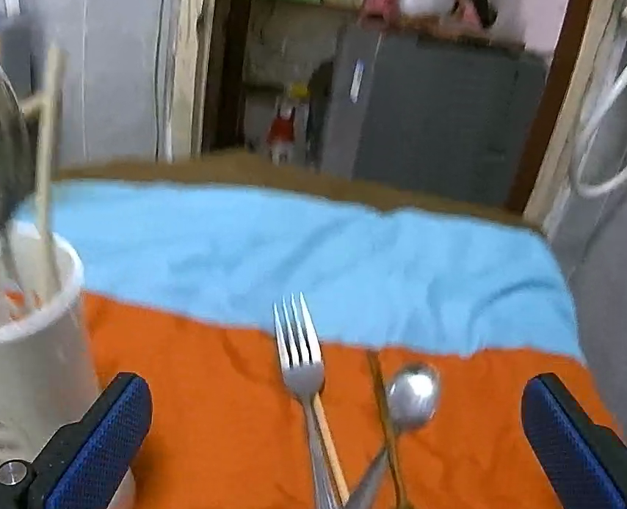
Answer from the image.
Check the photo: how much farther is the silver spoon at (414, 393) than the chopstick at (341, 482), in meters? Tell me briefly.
Estimated 0.050 metres.
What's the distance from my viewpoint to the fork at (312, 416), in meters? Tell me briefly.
It's roughly 0.238 metres from the lens.
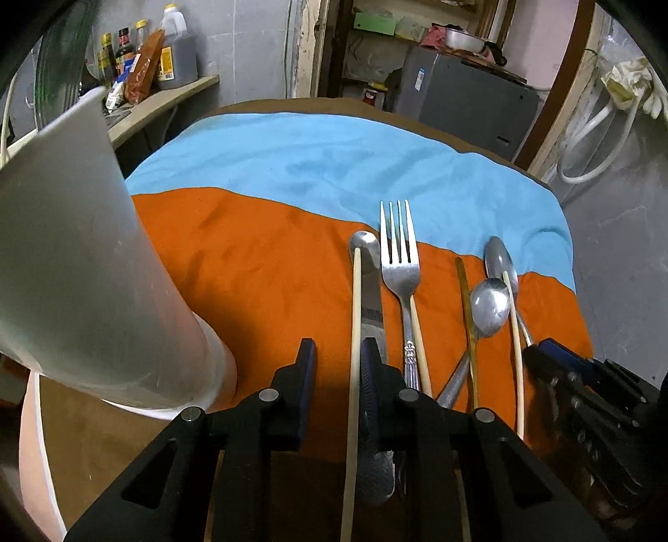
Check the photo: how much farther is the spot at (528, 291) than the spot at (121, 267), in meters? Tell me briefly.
Estimated 0.139 metres.
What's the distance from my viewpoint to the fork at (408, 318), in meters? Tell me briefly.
It's roughly 0.145 metres from the lens.
